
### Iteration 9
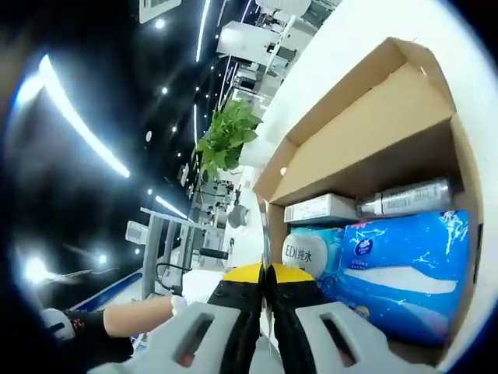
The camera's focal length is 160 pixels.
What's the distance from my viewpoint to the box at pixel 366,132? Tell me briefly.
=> Approximately 123 mm.
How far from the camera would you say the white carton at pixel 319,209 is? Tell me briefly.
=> It's about 189 mm away.
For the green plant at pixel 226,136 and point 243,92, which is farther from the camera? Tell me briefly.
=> The more distant is point 243,92.

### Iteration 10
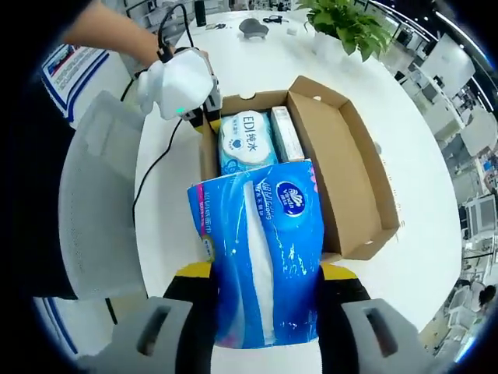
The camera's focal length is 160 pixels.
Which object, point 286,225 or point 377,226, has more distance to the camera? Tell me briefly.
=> Point 377,226 is further.
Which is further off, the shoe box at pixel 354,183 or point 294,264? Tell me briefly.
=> Probably the shoe box at pixel 354,183.
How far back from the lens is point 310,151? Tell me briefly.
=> I'd say 230 mm.
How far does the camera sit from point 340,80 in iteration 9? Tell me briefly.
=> 179 mm from the camera.
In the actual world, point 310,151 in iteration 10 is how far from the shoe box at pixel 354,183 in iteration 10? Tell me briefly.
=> Best guess: 97 mm.

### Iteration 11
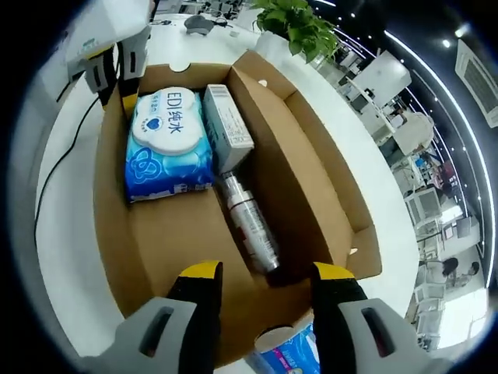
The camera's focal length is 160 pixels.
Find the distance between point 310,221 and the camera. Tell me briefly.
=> 132 mm or so.
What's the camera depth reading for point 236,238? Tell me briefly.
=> 180 mm, roughly.
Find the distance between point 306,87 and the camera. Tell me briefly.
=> The depth is 531 mm.

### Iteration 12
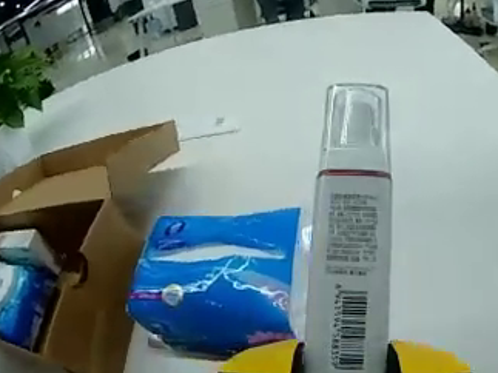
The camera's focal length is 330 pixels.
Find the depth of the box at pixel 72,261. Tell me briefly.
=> Looks like 358 mm.
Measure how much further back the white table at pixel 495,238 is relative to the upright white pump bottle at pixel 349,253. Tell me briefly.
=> Just about 130 mm.
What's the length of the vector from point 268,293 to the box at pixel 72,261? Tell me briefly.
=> Just about 288 mm.
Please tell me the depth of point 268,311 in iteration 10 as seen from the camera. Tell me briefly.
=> Around 77 mm.
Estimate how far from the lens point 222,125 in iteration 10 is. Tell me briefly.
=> 262 mm from the camera.
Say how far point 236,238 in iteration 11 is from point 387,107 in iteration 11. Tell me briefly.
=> approx 5764 mm
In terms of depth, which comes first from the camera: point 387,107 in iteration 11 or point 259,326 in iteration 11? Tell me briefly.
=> Point 259,326 in iteration 11 is in front.
